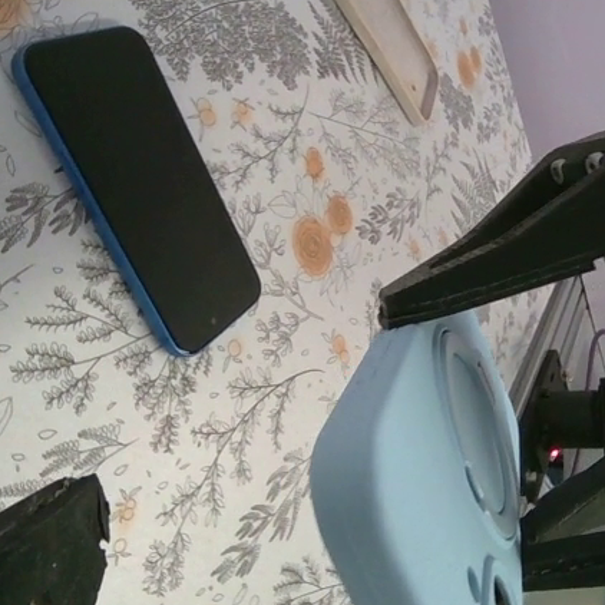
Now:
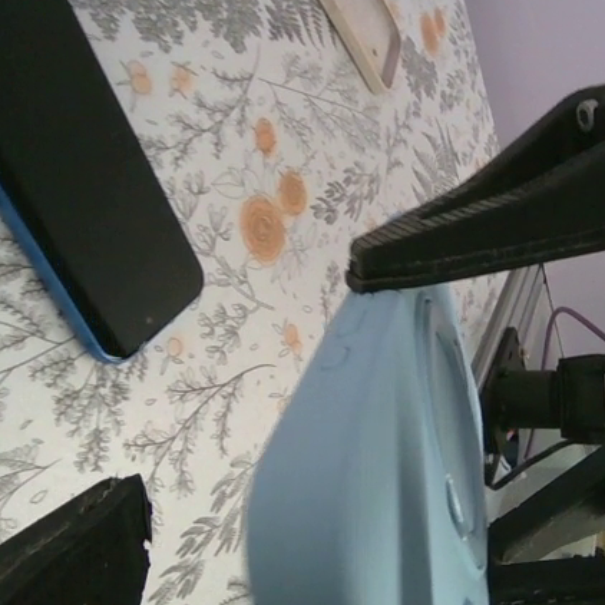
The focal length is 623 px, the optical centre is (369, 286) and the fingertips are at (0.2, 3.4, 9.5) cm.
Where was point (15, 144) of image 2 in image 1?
[106, 167]
